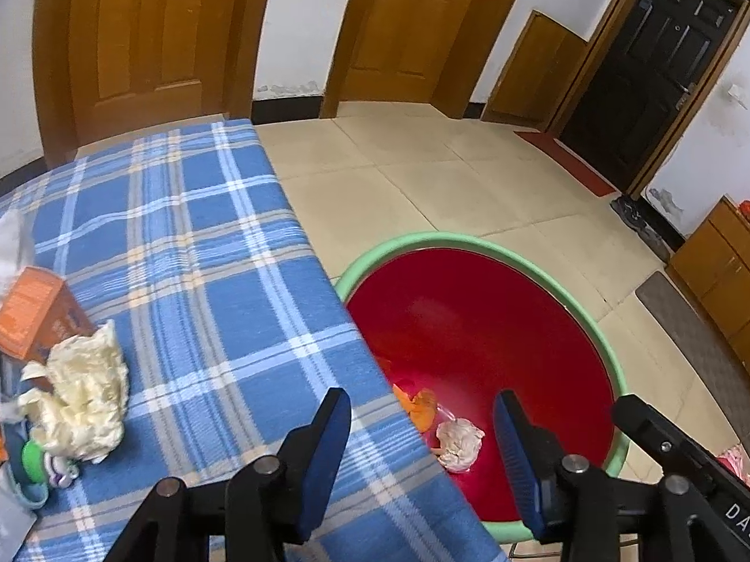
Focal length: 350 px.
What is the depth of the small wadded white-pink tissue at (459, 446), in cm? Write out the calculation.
True size: about 5.7 cm
Edges: (436, 438), (480, 453)
Apparent size = sqrt((480 - 436)^2 + (453 - 438)^2) = 46 px
Distance = focal length * true size / apparent size = 350 * 5.7 / 46 = 43.4 cm
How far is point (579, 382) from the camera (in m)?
0.30
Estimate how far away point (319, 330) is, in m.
0.19
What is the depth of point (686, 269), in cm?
158.3
